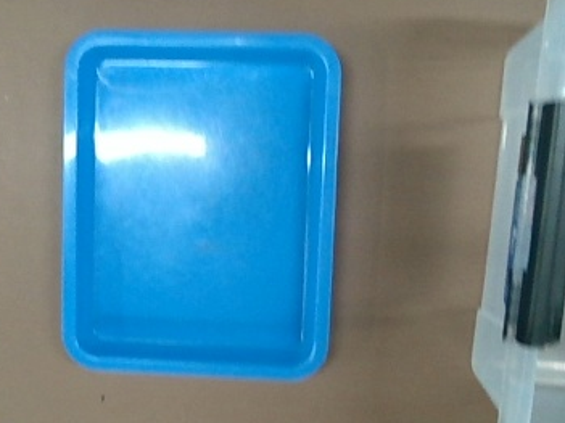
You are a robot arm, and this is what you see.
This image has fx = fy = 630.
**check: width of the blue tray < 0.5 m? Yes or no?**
Yes.

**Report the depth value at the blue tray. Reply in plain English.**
0.629 m, roughly.

